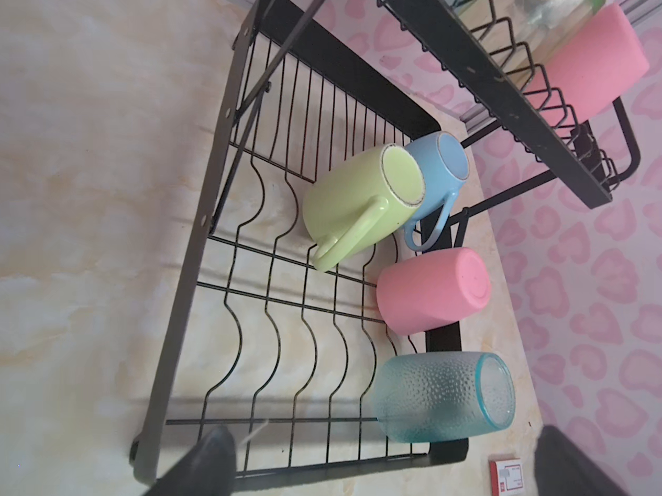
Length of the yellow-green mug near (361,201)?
around 12.1 centimetres
